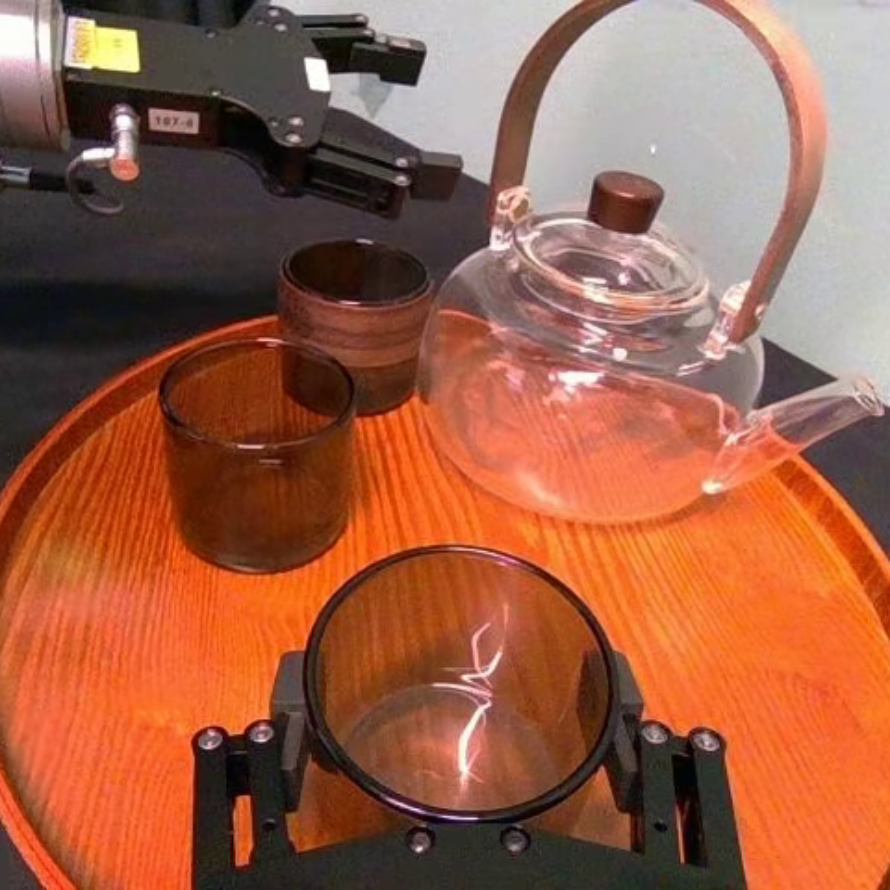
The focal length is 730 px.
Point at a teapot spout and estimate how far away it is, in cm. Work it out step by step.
Position in the image: (779, 431)
Edge pixels: (714, 464), (872, 386)
Size in the image = sqrt((872 - 714)^2 + (464 - 386)^2) = 176 px
Physical size ≈ 6.0 cm
Depth = focal length * physical size / size in the image = 730 * 6.0 / 176 = 24.9 cm
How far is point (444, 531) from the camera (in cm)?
28.9
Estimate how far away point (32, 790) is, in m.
0.192
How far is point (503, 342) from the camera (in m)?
0.277
